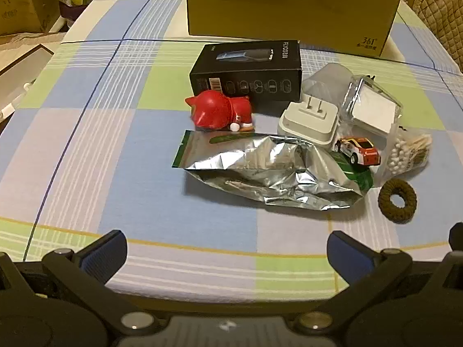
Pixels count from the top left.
If something struck the white plug-in charger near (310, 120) on its left as seen in the photo, would the white plug-in charger move toward the edge or the middle of the frame?
the edge
Suppose two copies of the white plug-in charger slid sideways at the same speed in opposite directions. Which way, left or right, is the one that exits the photo first going?
right
